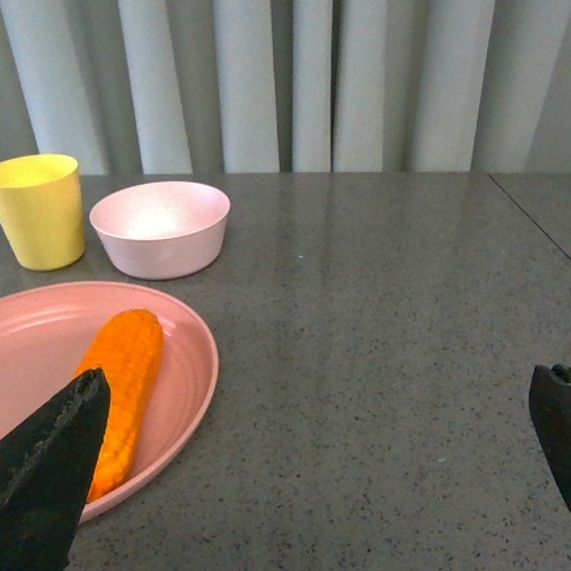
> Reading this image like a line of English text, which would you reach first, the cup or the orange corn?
The cup
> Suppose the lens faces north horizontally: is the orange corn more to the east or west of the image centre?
West
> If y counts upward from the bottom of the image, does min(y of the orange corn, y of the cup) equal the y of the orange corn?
Yes
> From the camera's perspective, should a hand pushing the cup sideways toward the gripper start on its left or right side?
Left
